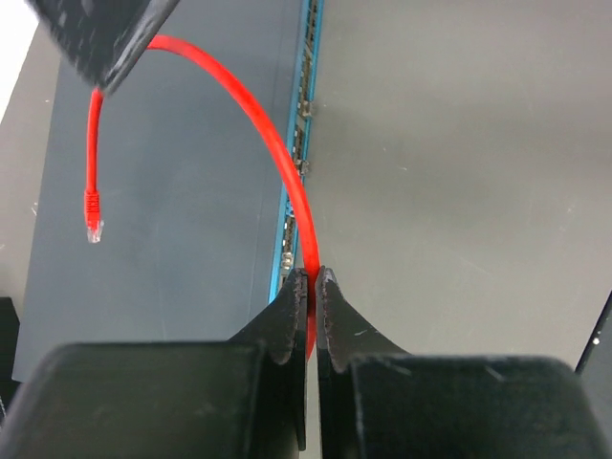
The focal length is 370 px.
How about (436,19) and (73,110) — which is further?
(73,110)

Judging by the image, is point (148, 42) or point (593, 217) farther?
point (593, 217)

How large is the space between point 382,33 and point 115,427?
0.366m

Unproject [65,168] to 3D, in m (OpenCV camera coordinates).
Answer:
(-0.259, -0.065, 0.389)

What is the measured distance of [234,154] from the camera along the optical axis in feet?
1.056

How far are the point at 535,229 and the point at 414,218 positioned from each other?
0.089 meters

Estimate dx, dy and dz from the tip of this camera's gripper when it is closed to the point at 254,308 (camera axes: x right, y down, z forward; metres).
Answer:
(-0.046, 0.044, 0.152)

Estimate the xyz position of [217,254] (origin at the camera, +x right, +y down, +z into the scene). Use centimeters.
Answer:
(-8.0, 2.1, 31.8)

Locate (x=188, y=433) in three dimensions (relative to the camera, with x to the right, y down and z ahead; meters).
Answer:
(-0.010, 0.016, 0.030)

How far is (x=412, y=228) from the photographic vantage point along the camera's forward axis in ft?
1.010

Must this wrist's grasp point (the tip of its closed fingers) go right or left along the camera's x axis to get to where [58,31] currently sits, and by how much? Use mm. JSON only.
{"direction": "left", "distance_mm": 75}

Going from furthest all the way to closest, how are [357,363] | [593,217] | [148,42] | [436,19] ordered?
[436,19]
[593,217]
[148,42]
[357,363]

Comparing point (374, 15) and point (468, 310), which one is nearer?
point (468, 310)

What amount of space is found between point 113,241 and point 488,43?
0.377 meters

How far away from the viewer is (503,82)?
29.4cm

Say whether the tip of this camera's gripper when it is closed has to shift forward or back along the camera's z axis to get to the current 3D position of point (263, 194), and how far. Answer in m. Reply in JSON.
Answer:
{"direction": "forward", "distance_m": 0.160}

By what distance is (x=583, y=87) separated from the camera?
10.83 inches

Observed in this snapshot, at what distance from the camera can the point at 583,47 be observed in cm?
27.8

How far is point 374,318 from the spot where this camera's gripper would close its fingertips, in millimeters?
179

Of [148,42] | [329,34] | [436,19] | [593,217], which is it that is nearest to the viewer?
[148,42]

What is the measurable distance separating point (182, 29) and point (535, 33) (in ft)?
1.013

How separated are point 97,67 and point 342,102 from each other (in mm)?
250

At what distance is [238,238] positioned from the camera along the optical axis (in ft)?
1.026

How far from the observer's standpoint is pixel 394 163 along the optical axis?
31.7 centimetres

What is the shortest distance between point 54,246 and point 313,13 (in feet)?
1.132

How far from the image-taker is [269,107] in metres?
0.315

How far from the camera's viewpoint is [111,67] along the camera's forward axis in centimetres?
11.5
